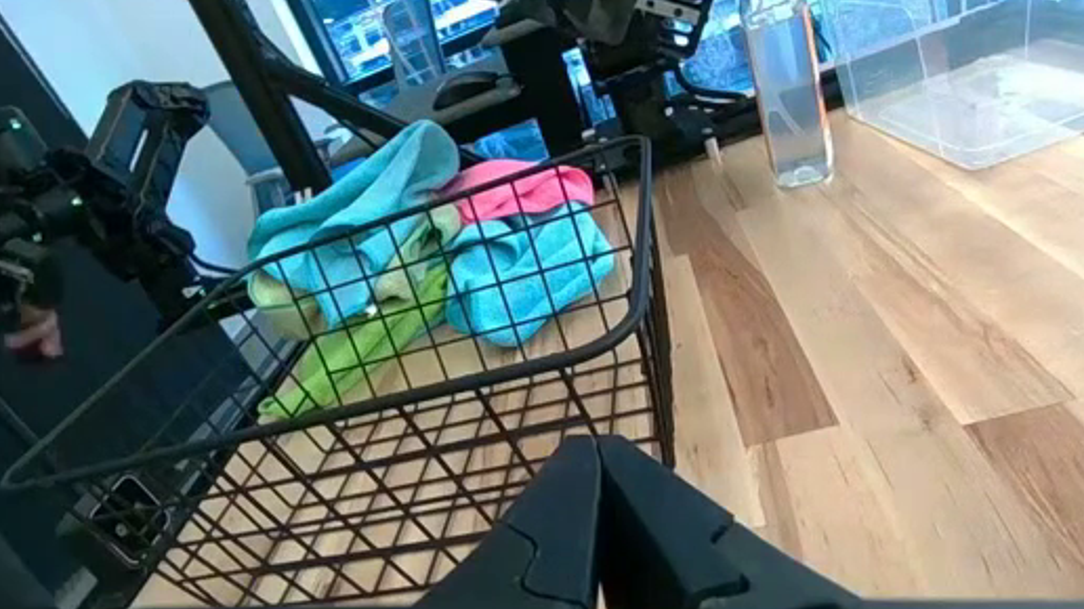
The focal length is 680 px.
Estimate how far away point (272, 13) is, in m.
3.389
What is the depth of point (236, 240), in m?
3.566
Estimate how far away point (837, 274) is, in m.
0.420
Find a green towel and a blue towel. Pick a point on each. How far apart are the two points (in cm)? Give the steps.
Green towel: at (368, 339), depth ≈ 53.9 cm
Blue towel: at (410, 166), depth ≈ 53.0 cm
Offset across the image ≈ 13.8 cm
Depth offset = 53.9 - 53.0 = 0.9 cm
Straight-line distance = √(offset across the image² + depth offset²) = √(13.8² + 0.9²) = 13.8 cm
